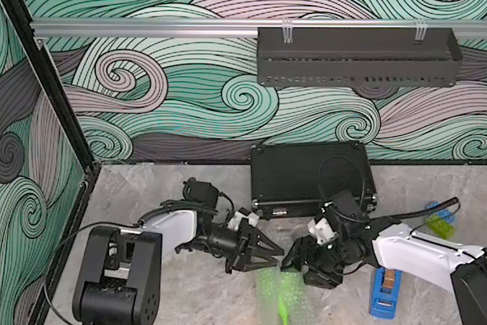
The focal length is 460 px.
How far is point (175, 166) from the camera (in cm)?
124.2
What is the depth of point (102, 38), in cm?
101.3
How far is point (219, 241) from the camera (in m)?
0.882
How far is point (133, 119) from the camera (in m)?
1.176
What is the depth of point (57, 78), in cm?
107.7
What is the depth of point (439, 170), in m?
1.234
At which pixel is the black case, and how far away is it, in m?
(313, 189), 0.816 m
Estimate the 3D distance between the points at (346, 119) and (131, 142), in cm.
57.3
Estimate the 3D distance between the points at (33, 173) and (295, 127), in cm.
62.3
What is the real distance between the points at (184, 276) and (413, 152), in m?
0.686
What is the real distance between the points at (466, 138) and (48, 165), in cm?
105.4
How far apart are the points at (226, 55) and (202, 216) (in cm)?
42.0
